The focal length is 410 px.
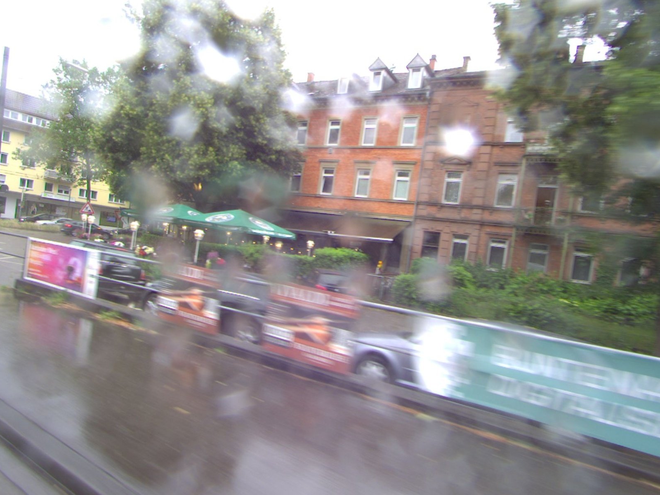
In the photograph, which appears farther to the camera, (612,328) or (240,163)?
(240,163)

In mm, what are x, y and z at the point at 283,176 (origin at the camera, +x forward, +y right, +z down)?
(28197, -3230, -4706)

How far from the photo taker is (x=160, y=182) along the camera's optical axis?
81.0ft

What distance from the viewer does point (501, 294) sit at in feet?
69.2

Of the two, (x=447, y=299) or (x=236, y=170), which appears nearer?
(x=447, y=299)

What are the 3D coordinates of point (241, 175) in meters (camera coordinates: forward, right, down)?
(23.72, -5.14, -4.02)

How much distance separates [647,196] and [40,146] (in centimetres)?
4312

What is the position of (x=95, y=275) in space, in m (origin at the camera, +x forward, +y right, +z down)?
(6.79, -3.97, 0.45)

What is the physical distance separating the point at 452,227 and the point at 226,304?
70.7ft

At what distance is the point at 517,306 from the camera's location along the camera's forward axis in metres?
16.8

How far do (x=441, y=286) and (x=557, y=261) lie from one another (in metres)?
7.88

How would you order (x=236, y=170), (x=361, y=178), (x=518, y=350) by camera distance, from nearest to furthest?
(x=518, y=350) → (x=236, y=170) → (x=361, y=178)

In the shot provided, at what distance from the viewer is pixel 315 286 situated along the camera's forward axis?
46.7 ft

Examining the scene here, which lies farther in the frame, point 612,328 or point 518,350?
point 612,328

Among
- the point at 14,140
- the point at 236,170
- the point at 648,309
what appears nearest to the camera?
the point at 648,309

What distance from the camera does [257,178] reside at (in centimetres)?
2574

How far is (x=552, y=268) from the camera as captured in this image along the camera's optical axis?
22401mm

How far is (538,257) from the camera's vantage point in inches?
906

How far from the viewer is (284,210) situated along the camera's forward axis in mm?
30967

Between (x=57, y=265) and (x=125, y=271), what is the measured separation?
3447mm

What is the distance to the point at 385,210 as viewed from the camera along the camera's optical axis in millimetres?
27173

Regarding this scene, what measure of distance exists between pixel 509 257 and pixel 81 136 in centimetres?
3556

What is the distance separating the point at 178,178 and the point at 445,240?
15.9m
